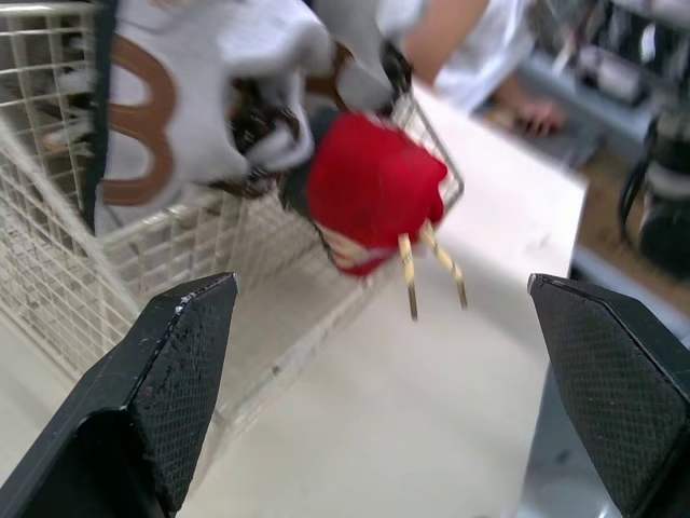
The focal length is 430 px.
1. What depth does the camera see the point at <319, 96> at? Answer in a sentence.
The camera depth at the point at <319, 96> is 237 mm.
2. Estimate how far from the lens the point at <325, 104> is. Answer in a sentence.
The range from the camera to the point at <325, 104> is 240 mm.
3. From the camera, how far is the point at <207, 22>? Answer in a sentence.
The point at <207, 22> appears at a camera distance of 136 mm.
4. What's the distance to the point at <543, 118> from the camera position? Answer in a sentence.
The point at <543, 118> has a depth from the camera of 1126 mm.
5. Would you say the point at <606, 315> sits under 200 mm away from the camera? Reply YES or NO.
YES
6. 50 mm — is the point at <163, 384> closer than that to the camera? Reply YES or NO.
NO
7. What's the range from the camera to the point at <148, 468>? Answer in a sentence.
From the viewpoint of this photo, the point at <148, 468> is 60 mm away.
